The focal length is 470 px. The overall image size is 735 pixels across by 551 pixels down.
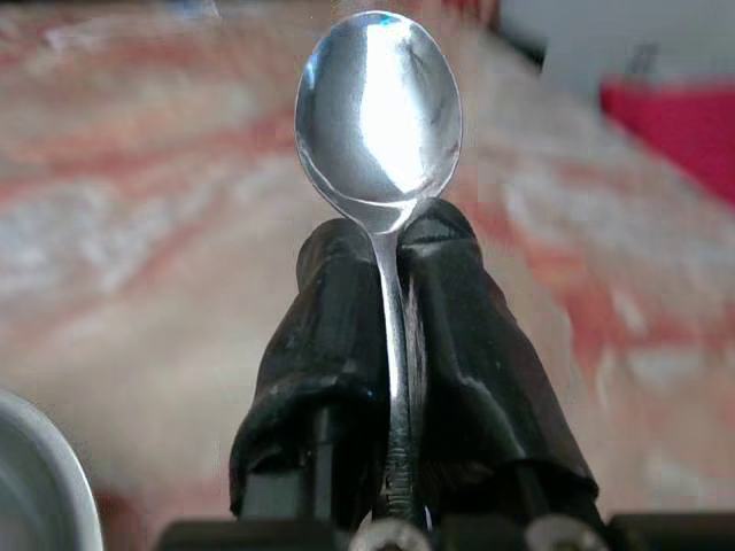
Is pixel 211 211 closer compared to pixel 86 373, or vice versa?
pixel 86 373

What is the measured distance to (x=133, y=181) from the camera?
294 millimetres

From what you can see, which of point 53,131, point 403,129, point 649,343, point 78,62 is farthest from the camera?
point 78,62

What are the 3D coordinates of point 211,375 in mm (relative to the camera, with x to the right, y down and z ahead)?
(-63, 42, 185)

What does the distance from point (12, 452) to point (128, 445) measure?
4.0 cm

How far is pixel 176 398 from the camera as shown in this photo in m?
0.177

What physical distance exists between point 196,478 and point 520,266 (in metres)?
0.175

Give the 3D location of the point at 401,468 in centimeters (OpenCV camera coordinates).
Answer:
(0.5, 2.9, 6.8)

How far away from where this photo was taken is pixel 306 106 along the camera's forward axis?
10.8 cm

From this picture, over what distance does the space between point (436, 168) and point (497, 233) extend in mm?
159

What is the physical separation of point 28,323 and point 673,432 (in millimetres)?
271

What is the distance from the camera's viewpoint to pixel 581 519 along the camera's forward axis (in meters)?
0.063

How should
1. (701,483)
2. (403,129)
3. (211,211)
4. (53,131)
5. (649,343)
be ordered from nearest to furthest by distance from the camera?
(403,129), (701,483), (649,343), (211,211), (53,131)

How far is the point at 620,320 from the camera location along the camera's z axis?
0.692ft

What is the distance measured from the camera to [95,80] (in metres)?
0.428

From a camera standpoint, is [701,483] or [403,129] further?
[701,483]

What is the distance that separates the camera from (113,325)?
205 mm

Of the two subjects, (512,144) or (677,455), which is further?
(512,144)

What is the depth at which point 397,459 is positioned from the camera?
6.9cm

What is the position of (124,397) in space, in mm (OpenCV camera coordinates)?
(-94, 49, 177)

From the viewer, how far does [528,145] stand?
0.337 metres

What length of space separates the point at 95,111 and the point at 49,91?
0.076m

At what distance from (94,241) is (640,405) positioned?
273 mm
